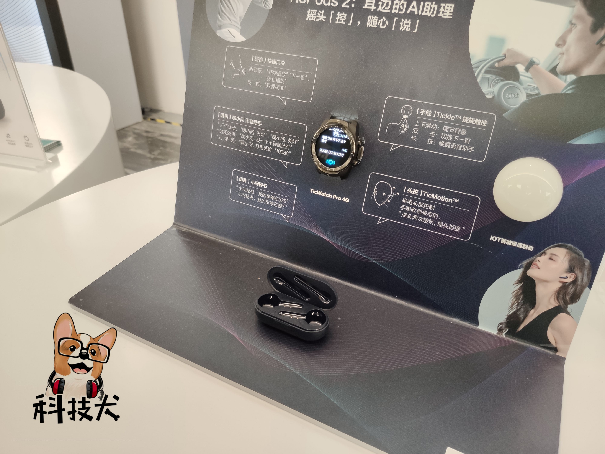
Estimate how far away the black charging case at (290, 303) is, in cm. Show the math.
Opposite edges: (256, 299), (327, 329)
Real span ~ 6.8 cm
Span in pixels = sqrt((327 - 256)**2 + (329 - 299)**2) = 77 px
Focal length ~ 450 px
Distance = focal length * real span / span in pixels = 450 * 6.8 / 77 = 39.7 cm
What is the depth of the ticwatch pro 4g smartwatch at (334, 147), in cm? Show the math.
Opposite edges: (340, 117), (341, 178)
Real span ~ 5.8 cm
Span in pixels = sqrt((341 - 340)**2 + (178 - 117)**2) = 61 px
Distance = focal length * real span / span in pixels = 450 * 5.8 / 61 = 42.8 cm
